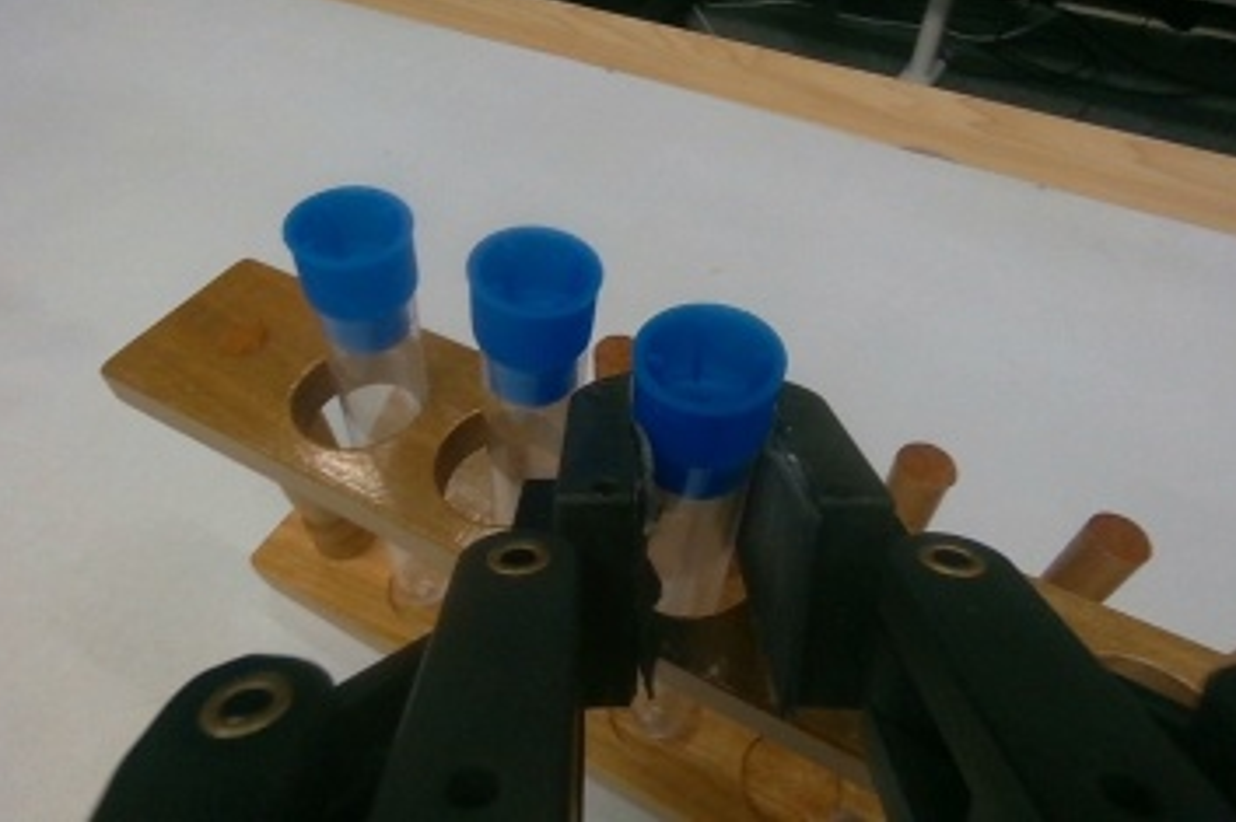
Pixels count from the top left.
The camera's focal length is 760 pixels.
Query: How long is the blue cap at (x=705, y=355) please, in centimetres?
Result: I make the blue cap at (x=705, y=355) about 2 cm.
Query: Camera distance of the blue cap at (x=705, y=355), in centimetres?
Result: Its depth is about 8 cm.
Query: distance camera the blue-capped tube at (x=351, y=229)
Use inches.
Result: I'd estimate 4 in.
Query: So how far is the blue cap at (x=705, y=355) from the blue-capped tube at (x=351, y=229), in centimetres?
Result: They're about 5 cm apart.
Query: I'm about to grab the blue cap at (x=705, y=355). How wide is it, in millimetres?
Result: About 13 mm across.
